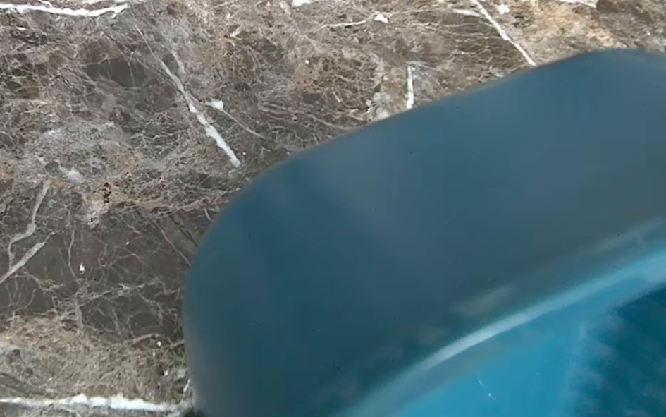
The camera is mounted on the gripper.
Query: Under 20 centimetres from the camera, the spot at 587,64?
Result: yes
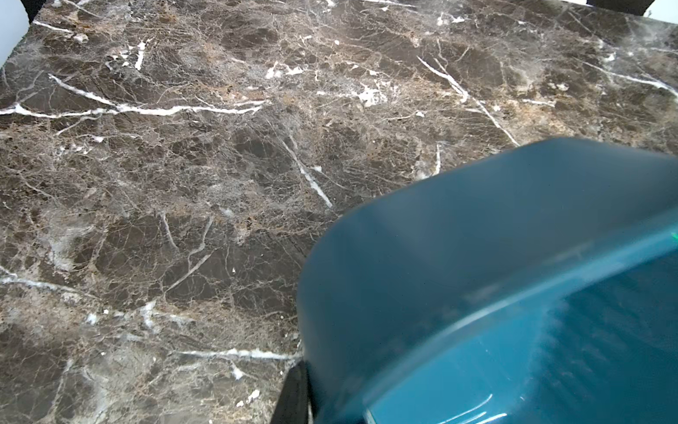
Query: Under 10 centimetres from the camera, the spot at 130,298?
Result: no
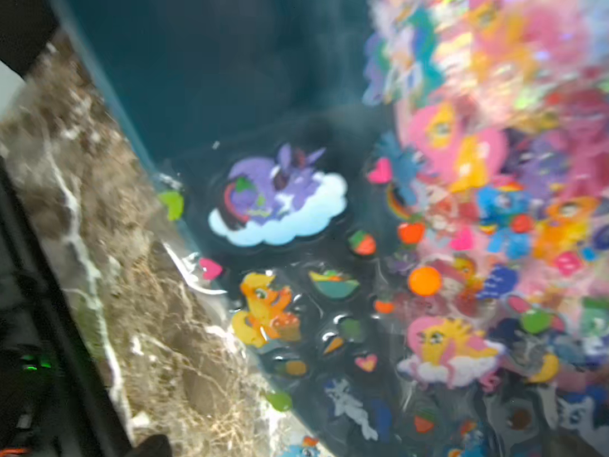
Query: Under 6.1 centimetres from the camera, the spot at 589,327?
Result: no
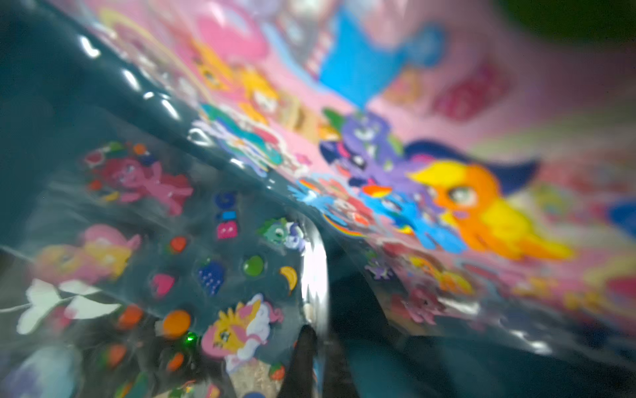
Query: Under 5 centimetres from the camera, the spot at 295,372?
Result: no
